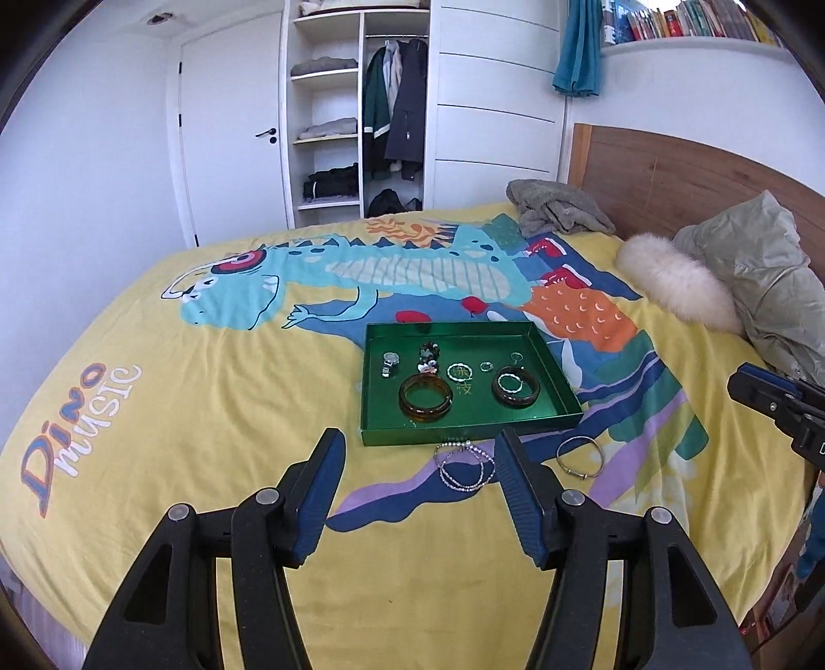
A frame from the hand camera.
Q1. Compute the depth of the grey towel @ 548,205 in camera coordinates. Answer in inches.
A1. Roughly 32.6in from the viewpoint.

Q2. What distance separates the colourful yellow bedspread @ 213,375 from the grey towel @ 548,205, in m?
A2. Just about 0.953m.

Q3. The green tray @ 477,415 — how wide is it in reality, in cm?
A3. Somewhere near 31.1cm.

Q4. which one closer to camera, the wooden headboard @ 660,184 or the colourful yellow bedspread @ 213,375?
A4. The colourful yellow bedspread, I think.

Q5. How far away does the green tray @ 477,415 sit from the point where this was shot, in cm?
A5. Looks like 42.8cm.

